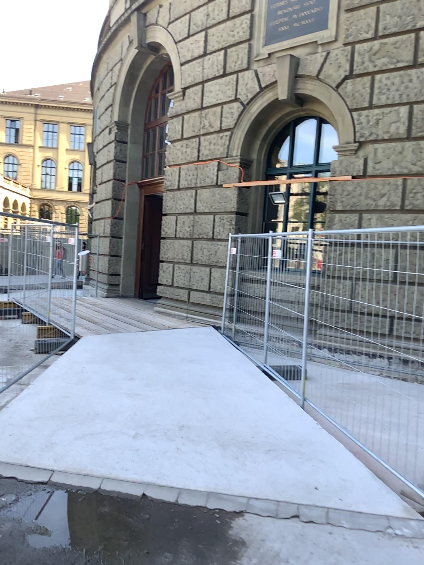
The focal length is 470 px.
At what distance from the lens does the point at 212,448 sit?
3.92 metres

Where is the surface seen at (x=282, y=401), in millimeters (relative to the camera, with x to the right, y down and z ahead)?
(760, 1333, 4992)

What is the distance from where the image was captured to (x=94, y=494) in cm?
321

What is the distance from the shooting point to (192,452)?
3.83 meters

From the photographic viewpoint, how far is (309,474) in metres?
3.57

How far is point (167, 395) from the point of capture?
4957 mm

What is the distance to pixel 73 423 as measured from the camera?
4215 millimetres

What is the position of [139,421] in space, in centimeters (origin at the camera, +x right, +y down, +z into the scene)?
(-66, 134, 432)

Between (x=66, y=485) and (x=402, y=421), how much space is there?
10.5 ft

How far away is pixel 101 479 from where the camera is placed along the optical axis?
3355mm

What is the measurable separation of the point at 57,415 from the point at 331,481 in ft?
8.20

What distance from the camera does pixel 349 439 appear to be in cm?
432

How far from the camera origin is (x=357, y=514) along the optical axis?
313 centimetres

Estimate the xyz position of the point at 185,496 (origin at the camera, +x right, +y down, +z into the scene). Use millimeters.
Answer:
(-177, 1522, 3244)
